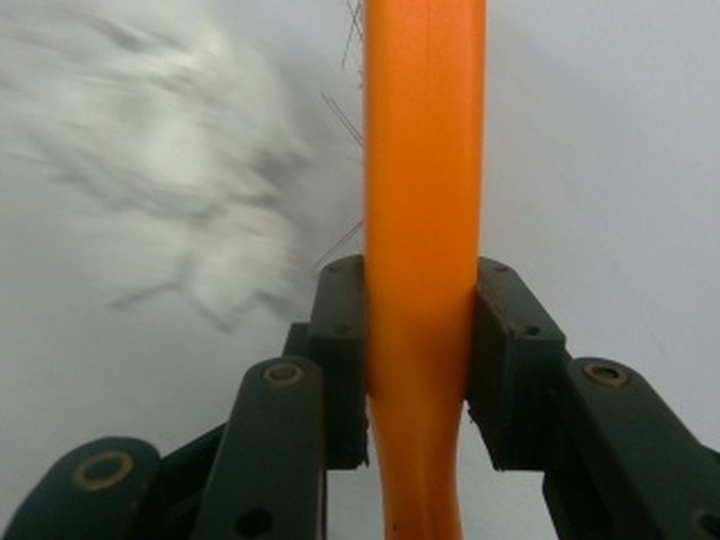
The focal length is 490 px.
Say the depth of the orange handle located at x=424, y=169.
8.6 cm from the camera.
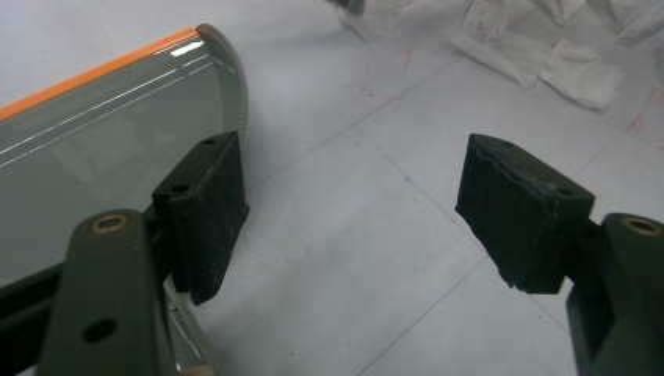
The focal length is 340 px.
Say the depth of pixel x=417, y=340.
13.2 cm from the camera.
